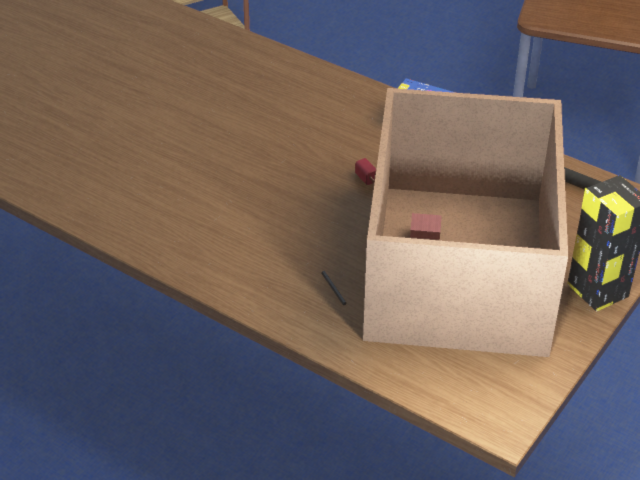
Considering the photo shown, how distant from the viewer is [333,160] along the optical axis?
93.41 inches

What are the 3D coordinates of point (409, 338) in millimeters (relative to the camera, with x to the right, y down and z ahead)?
(144, 159, 2006)

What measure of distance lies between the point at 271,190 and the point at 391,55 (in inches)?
74.31

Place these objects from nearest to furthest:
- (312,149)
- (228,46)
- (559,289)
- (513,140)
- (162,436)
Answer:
(559,289), (513,140), (312,149), (228,46), (162,436)

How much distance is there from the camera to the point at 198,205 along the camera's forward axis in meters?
2.272

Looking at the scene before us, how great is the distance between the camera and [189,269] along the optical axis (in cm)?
214.6

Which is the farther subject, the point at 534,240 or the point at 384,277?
the point at 534,240

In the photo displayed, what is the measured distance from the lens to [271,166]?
2.358 metres

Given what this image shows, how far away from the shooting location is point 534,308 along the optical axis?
192.9 centimetres

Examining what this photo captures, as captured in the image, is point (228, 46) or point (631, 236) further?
point (228, 46)

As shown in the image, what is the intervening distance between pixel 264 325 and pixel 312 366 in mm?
111

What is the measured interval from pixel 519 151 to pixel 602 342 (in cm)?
39.1

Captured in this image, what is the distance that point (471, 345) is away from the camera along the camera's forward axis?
200.0cm

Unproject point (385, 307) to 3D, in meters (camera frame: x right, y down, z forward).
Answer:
(0.103, 0.107, 1.965)

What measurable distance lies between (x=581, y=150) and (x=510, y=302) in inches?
74.47

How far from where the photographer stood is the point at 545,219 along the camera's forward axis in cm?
212.5

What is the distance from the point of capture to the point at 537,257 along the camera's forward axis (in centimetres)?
185.8
